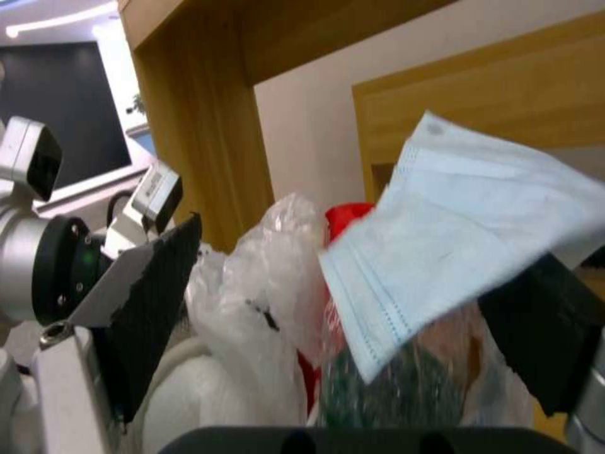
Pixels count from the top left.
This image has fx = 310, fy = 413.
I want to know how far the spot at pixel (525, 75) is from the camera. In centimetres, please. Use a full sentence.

The spot at pixel (525, 75) has a depth from the camera of 34.1 cm.

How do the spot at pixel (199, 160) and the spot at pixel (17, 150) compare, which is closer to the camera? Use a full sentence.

When the spot at pixel (199, 160) and the spot at pixel (17, 150) are compared by distance to the camera, the closer is the spot at pixel (17, 150).

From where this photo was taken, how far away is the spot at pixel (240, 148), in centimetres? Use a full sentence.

The spot at pixel (240, 148) has a depth from the camera of 110.3 cm.

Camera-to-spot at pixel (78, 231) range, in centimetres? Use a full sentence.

In camera coordinates, the spot at pixel (78, 231) has a depth of 24.0 cm.

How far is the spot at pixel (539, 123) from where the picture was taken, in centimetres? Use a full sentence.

In camera coordinates, the spot at pixel (539, 123) has a depth of 34.5 cm.

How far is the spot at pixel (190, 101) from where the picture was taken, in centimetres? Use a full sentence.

The z-distance from the camera to the spot at pixel (190, 101) is 97.0 cm.

